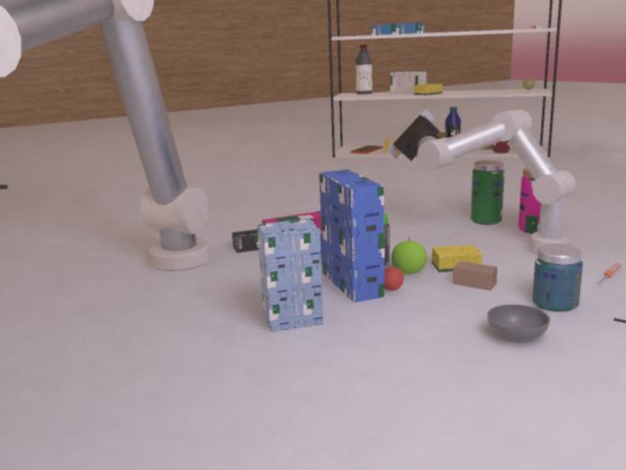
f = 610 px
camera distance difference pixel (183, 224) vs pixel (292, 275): 10.8 inches.
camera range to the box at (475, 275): 42.8 inches.
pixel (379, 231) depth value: 40.7 inches.
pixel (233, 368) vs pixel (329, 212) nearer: Pixel (233, 368).
